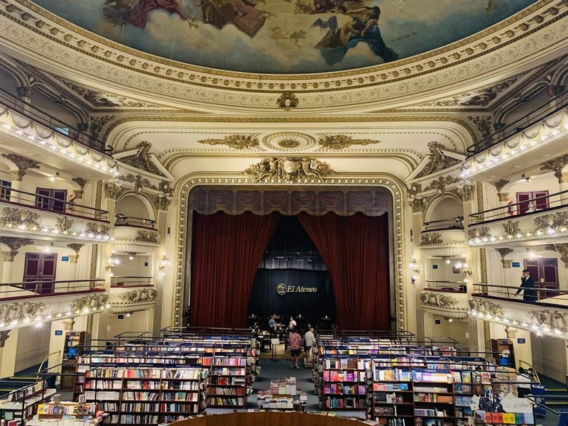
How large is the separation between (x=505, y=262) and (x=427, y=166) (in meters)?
4.48

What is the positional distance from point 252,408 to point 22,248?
8907 millimetres

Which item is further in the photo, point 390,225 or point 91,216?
point 390,225

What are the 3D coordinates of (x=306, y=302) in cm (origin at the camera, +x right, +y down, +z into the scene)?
(104, 413, 1756)

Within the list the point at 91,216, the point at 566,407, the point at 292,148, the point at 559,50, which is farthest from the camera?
the point at 292,148

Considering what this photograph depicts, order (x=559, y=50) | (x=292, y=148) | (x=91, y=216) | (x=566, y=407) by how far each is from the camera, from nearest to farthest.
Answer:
(x=559, y=50) → (x=566, y=407) → (x=91, y=216) → (x=292, y=148)

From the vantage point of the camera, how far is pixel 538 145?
791cm

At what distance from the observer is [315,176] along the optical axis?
1530 cm

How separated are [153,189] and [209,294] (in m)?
4.95

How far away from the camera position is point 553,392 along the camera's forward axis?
10289 millimetres

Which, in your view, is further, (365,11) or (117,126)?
(117,126)

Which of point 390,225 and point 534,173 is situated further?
point 390,225

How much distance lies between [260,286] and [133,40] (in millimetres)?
11488

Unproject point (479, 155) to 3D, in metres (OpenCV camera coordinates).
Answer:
(5.02, -1.48, 9.73)

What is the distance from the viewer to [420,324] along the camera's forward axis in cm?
1383

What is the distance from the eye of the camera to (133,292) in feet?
41.1

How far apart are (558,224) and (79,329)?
40.9 ft

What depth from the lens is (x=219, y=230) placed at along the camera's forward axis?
16562 mm

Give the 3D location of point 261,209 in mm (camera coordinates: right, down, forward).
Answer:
(-935, -163, 15852)

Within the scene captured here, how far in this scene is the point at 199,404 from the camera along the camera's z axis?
7.96 meters

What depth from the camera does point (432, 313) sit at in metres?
12.9

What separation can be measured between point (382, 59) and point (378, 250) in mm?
8487

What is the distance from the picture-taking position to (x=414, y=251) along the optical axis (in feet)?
47.6
